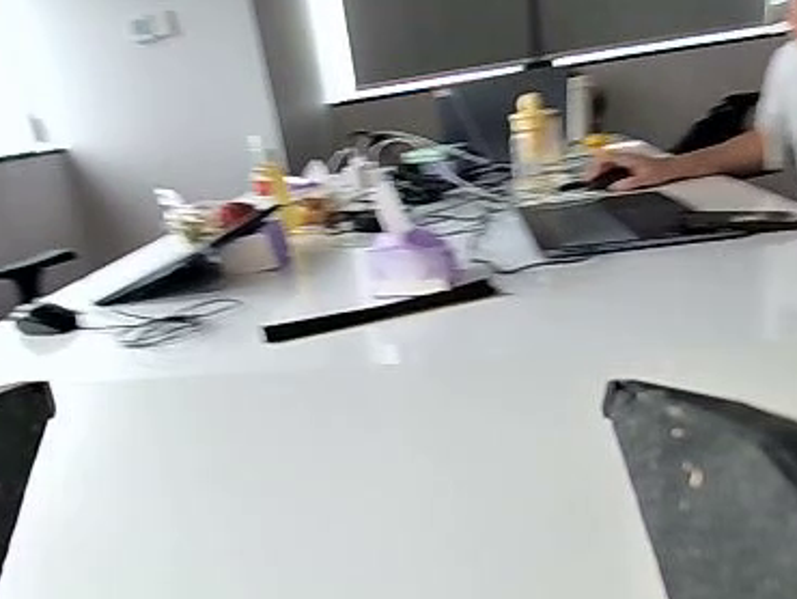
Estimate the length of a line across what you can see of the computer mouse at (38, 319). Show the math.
Real span ~ 7.6 cm
Opposite edges: (14, 319), (76, 319)
Apparent span = 76 - 14 = 62 px
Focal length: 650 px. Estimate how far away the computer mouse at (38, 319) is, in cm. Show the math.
Depth = focal length * real span / apparent span = 650 * 7.6 / 62 = 79.7 cm
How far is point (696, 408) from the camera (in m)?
0.073
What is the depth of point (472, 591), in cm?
31.9
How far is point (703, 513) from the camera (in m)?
0.071
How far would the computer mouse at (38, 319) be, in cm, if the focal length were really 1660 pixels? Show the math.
Depth = focal length * real span / apparent span = 1660 * 7.6 / 62 = 203.5 cm
